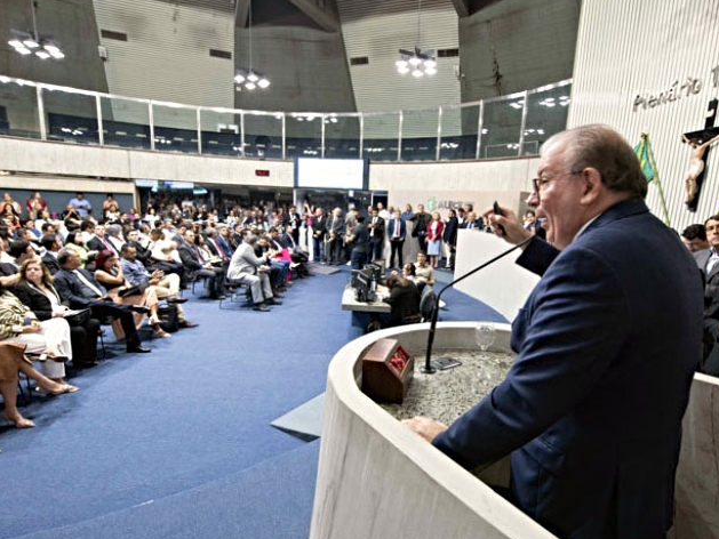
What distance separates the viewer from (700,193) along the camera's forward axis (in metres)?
5.36

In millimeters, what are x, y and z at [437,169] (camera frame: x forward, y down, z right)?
(12767, -2863, 2279)

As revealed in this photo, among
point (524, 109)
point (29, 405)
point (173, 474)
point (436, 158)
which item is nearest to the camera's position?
point (173, 474)

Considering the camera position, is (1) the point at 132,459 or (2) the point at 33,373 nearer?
(1) the point at 132,459

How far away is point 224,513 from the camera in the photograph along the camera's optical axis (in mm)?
2214

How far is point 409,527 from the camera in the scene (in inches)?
29.8

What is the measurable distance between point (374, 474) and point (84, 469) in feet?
9.18

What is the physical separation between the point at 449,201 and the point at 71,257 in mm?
9283

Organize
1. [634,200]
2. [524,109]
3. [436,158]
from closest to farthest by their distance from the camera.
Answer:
1. [634,200]
2. [524,109]
3. [436,158]

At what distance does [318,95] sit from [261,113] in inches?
119

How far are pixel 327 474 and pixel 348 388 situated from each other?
223mm

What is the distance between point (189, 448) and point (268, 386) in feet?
3.66

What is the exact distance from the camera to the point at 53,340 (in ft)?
13.3

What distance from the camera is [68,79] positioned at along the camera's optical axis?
15.2 meters

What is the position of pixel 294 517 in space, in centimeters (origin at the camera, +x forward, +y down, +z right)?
(217, 124, -32)

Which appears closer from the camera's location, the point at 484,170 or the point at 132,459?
the point at 132,459

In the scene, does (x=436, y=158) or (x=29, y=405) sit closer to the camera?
(x=29, y=405)

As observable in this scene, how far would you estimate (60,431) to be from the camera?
3362 mm

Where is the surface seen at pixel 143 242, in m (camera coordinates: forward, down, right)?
(8.33, -0.47, -3.87)

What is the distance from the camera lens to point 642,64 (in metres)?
6.59

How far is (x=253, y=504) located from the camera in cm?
228

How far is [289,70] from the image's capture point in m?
17.1

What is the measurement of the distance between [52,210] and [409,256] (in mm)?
9986
